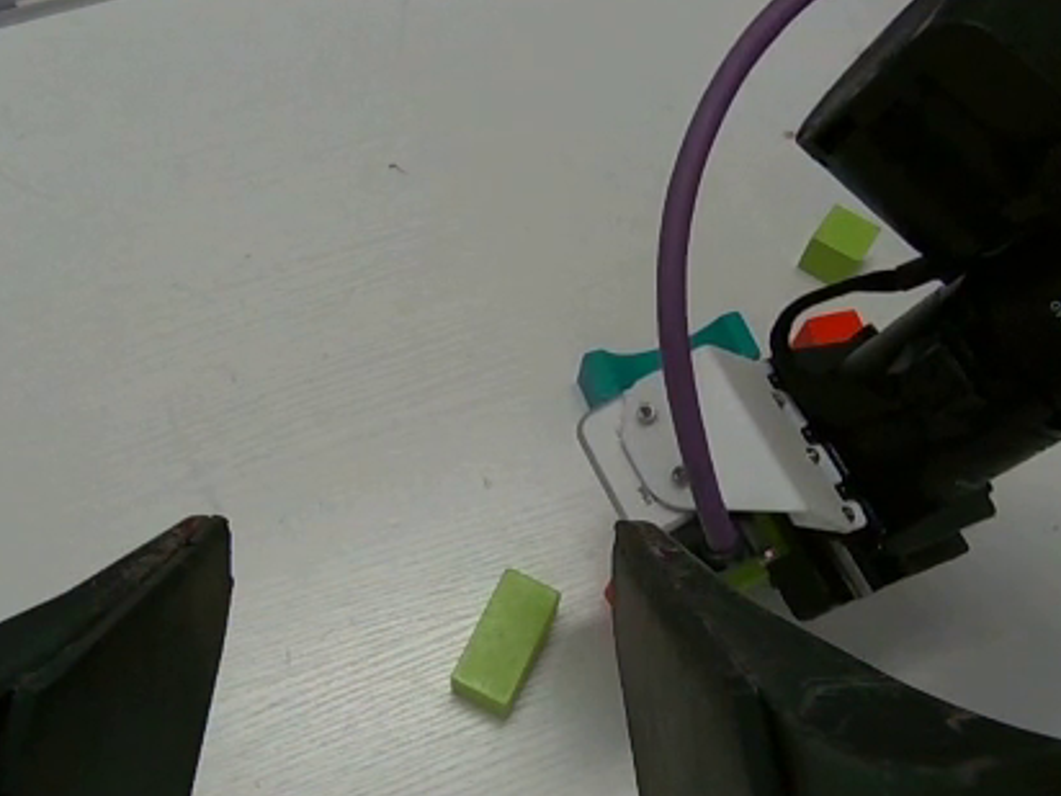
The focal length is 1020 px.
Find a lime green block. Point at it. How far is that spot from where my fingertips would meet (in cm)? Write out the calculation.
Where the fingertips would meet: at (415, 543), depth ~ 14.9 cm
Lime green block: at (513, 627), depth ~ 39.1 cm
Forward = object depth - fingertip depth = 39.1 - 14.9 = 24.2 cm
Right of the fingertips ~ 2.9 cm
Down from the fingertips ~ 6.0 cm
Distance = sqrt(forward**2 + right**2 + down**2) = sqrt(24.2**2 + 2.9**2 + 6.0**2) = 25.1 cm
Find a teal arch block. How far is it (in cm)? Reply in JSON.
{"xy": [593, 379], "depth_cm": 44.2}
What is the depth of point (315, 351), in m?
0.47
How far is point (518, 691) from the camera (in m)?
0.40
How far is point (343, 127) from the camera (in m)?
0.53
